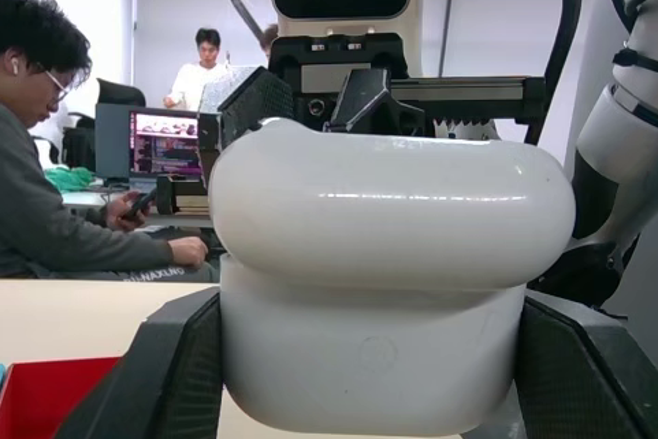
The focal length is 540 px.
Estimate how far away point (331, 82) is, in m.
0.17
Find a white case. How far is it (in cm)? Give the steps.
Pixel: (385, 285)
Edges: (221, 268), (523, 300)
Size in the image = sqrt((523 - 221)^2 + (300 - 268)^2) = 304 px
Actual size ≈ 5.0 cm
Depth = focal length * actual size / size in the image = 540 * 5.0 / 304 = 8.9 cm
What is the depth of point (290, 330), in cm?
8.8
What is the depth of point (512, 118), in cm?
17.0
